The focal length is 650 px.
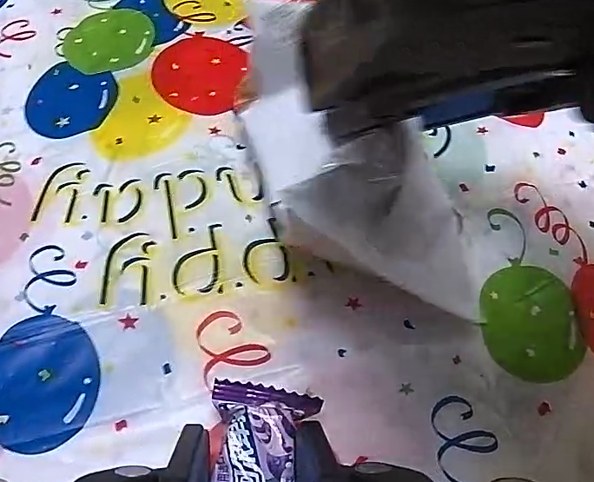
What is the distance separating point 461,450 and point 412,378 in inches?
0.99

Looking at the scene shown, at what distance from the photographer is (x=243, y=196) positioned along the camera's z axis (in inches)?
8.62

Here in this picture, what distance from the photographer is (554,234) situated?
212 mm

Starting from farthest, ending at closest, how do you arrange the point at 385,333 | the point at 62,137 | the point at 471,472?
1. the point at 62,137
2. the point at 385,333
3. the point at 471,472

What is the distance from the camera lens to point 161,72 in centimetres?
26.0

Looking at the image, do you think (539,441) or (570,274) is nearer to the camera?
(539,441)

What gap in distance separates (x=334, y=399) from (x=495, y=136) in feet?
0.41

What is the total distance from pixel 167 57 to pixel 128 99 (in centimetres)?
3.0

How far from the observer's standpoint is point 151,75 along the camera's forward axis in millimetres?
258

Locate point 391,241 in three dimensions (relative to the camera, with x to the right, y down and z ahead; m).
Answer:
(0.025, 0.000, 0.174)

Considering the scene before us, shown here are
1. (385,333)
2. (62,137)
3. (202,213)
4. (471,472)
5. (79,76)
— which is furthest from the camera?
(79,76)

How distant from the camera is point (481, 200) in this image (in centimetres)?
22.2

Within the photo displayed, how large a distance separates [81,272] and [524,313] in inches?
5.50

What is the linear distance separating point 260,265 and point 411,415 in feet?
0.21

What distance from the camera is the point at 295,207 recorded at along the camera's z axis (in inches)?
6.71

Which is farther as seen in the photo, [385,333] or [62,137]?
[62,137]

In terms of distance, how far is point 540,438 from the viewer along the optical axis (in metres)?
0.17

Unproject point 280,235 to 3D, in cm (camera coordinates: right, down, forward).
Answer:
(-0.5, -0.2, 20.9)

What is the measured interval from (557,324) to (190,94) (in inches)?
6.31

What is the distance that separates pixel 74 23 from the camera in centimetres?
28.5

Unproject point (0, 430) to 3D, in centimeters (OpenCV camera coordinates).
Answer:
(-8.3, 5.3, 16.4)

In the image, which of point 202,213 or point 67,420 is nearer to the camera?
point 67,420

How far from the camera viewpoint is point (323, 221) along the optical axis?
170 millimetres
